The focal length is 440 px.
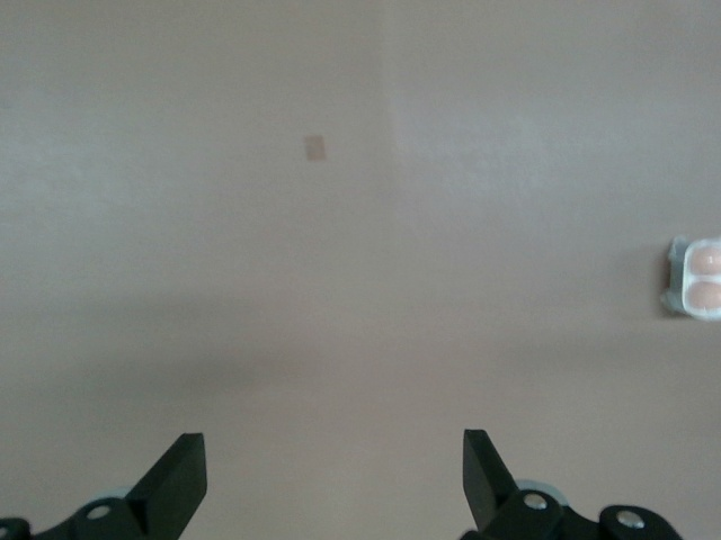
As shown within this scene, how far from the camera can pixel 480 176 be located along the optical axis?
563 millimetres

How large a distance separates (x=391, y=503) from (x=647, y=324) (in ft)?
1.436

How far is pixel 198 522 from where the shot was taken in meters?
0.602

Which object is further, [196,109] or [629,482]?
[629,482]

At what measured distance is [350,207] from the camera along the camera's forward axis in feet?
1.831

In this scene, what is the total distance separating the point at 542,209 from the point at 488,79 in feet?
0.594

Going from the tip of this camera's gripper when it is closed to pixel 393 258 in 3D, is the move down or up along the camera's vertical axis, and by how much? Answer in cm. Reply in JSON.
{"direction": "up", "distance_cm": 8.4}

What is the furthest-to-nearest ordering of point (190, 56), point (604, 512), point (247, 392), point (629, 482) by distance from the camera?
point (629, 482)
point (247, 392)
point (190, 56)
point (604, 512)

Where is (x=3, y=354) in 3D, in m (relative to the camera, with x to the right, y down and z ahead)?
(-0.463, 0.103, 0.557)

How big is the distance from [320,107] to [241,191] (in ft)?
0.472

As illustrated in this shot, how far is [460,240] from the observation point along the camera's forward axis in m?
0.572

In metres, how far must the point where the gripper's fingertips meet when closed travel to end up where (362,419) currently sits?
0.453

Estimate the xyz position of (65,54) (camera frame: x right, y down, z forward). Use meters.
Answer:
(-0.355, -0.262, 0.515)

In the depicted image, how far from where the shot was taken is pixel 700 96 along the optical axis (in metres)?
0.566

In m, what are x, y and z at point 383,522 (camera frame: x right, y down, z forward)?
(0.028, 0.354, 0.618)

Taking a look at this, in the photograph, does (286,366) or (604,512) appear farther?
(286,366)

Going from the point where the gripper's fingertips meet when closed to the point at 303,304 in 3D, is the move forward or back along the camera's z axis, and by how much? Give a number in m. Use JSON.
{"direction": "forward", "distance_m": 0.407}

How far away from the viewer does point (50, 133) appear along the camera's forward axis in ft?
1.724

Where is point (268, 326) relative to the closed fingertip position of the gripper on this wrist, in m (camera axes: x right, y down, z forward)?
(-0.114, 0.006, 0.408)

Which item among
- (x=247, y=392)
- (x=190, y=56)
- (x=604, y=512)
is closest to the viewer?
(x=604, y=512)

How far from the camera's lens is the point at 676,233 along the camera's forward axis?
0.588m

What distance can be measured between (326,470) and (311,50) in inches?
21.74

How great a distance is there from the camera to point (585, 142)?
1.853ft

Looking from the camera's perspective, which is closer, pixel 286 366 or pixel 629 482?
pixel 286 366

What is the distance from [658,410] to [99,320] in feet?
2.552

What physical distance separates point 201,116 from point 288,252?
0.649ft

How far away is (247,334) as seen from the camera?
1.876 ft
